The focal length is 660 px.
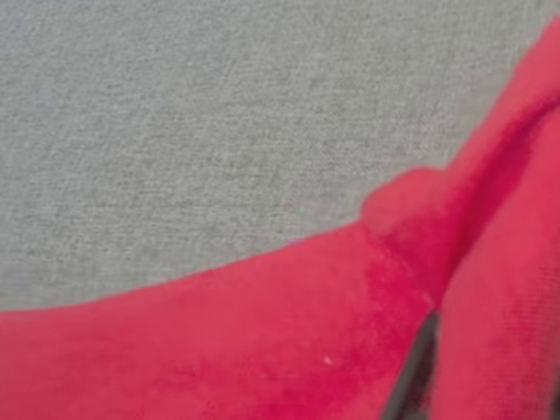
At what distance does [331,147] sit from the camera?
16.3 cm

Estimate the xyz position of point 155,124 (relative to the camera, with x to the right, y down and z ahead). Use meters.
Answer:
(-0.033, -0.024, 0.205)

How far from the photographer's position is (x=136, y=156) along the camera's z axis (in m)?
0.203

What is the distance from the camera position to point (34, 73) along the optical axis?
25.8 cm

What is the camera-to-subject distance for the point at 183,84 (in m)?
0.209

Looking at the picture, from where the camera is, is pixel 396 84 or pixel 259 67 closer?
pixel 396 84

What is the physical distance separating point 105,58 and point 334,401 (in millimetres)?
157

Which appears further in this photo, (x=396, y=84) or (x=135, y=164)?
(x=135, y=164)

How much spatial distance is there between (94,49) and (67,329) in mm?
113

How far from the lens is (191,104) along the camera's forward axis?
20.2 centimetres

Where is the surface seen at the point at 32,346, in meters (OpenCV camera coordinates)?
(-0.052, 0.030, 0.166)

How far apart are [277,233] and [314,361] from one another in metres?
0.039

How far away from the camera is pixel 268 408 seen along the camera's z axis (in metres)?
0.131

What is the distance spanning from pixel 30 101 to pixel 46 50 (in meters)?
0.024

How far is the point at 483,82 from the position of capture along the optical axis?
14.7cm

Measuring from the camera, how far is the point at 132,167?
7.92 inches

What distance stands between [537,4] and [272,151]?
7.5 cm

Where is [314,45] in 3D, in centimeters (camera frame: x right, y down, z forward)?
(1.0, -4.5, 18.6)

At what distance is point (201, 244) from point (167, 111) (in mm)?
51

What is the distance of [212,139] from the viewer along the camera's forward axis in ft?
0.620
